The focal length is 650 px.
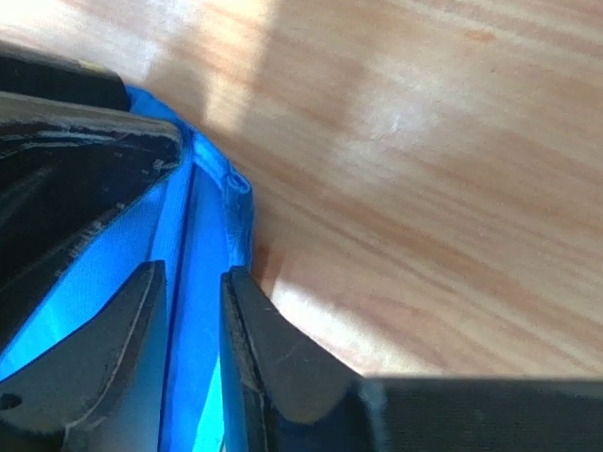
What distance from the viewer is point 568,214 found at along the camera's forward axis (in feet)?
0.408

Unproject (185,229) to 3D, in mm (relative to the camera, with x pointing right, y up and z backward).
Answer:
(-29, -1, -158)

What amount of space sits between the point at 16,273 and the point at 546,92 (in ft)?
0.343

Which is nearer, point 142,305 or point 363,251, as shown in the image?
point 142,305

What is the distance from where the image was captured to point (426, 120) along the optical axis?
0.429 ft

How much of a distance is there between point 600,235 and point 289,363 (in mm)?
66

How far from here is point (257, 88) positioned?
146mm

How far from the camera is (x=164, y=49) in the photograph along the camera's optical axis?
0.154 m

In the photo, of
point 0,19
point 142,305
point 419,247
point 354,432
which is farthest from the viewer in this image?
point 0,19

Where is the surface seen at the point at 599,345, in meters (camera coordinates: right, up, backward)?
(0.053, -0.022, -0.129)

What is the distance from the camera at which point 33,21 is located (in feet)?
0.564

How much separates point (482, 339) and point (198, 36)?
90 millimetres

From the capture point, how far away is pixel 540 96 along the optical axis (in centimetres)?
12.0

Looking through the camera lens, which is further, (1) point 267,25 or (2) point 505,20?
(1) point 267,25

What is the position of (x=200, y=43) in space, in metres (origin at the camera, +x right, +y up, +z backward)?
(-0.024, 0.043, -0.149)

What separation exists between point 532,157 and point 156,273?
7.5 cm

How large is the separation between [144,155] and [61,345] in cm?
5.4

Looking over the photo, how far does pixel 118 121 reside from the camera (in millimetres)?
127

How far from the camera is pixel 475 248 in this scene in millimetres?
134

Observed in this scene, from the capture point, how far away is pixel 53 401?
2.77 inches

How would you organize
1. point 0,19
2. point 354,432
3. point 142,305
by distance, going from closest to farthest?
point 354,432 → point 142,305 → point 0,19

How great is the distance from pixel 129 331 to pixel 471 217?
0.070m
